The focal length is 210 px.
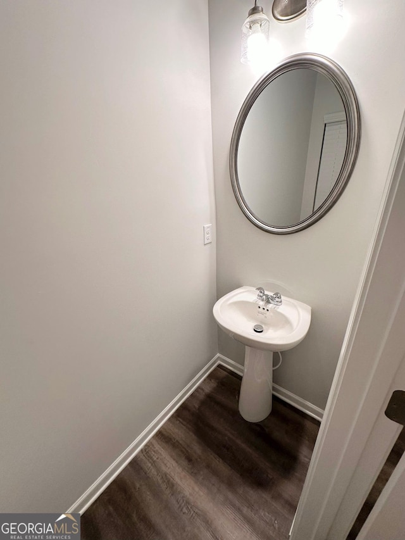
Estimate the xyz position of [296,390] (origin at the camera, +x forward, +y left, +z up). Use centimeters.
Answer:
(142, -64, -82)

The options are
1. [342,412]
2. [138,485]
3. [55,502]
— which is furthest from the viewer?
[138,485]

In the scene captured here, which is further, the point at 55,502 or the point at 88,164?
the point at 55,502

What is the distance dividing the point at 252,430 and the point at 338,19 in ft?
6.58

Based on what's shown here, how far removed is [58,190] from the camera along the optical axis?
0.71m

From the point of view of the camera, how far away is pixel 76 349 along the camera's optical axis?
85 centimetres

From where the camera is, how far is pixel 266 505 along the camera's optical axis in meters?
1.00

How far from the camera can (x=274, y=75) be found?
1.01m

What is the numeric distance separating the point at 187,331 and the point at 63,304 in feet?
2.66

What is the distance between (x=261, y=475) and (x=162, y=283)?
1.14 metres

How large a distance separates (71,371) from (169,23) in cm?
154

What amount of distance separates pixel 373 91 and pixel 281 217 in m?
0.58

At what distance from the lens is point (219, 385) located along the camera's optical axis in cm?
162

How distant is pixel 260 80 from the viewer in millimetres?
1033

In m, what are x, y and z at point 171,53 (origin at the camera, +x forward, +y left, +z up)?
(0.94, 0.14, 0.97)

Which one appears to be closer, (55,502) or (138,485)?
(55,502)

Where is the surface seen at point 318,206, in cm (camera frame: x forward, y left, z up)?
(103, -57, 31)

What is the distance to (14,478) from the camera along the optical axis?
77 centimetres

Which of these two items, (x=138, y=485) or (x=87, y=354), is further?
(x=138, y=485)

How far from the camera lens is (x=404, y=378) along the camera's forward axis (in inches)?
15.7

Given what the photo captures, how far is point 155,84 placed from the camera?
908mm

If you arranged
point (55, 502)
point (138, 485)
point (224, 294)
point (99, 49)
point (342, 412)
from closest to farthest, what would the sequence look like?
point (342, 412), point (99, 49), point (55, 502), point (138, 485), point (224, 294)

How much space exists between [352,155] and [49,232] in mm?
1220
